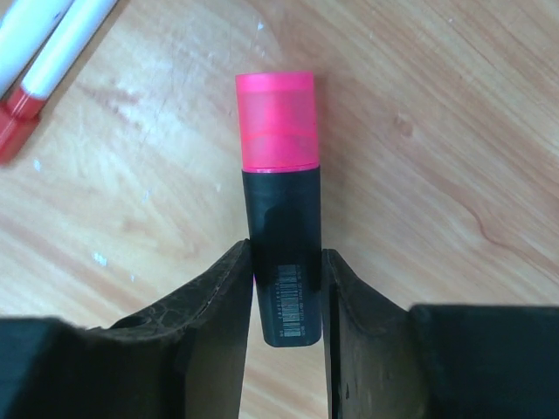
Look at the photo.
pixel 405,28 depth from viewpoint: 12.8 centimeters
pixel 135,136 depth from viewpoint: 15.1 centimeters
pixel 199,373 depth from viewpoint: 7.9 centimeters
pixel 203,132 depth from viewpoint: 14.8 centimeters
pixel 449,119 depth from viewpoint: 13.7 centimeters
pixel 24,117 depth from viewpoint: 14.3 centimeters
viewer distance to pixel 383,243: 15.7 centimeters
